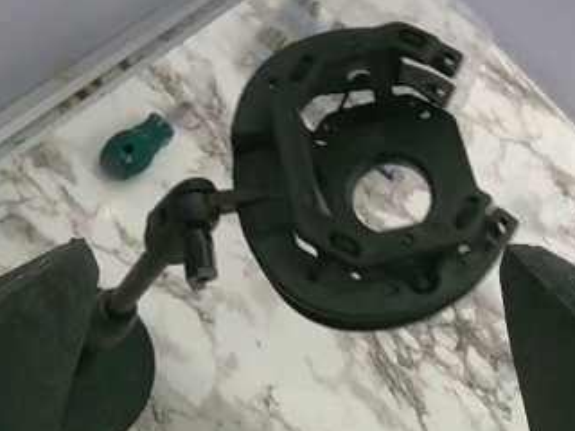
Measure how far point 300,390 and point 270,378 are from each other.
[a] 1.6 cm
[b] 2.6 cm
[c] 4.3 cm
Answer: [b]
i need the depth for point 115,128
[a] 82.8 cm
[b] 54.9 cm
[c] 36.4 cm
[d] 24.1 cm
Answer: [b]
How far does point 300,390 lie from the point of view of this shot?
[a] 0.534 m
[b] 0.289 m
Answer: [a]
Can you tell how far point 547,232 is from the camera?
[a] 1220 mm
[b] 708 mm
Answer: [b]
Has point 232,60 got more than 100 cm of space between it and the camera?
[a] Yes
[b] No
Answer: [b]
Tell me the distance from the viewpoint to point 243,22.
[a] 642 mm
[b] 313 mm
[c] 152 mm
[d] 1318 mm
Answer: [a]
